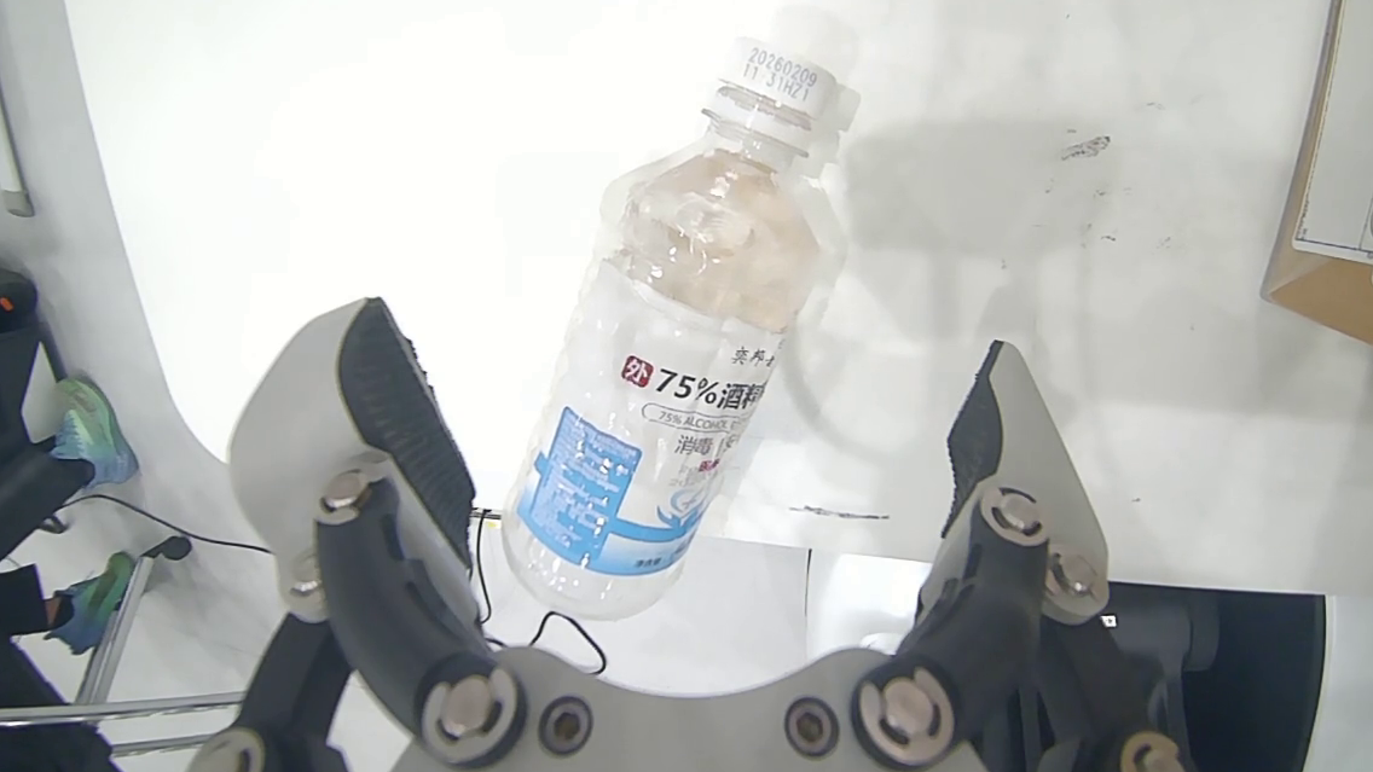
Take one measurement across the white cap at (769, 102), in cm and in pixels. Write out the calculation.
Physical size: about 2.2 cm
Opposite edges: (757, 132), (789, 55)
Size in pixels = sqrt((789 - 757)^2 + (132 - 55)^2) = 83 px
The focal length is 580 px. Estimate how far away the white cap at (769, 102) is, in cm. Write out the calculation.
Distance = focal length * physical size / size in pixels = 580 * 2.2 / 83 = 15.4 cm
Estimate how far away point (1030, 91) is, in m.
0.182
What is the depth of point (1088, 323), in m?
0.192
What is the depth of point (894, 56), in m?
0.187
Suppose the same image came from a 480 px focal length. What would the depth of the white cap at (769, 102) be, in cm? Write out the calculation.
Distance = focal length * physical size / size in pixels = 480 * 2.2 / 83 = 12.7 cm
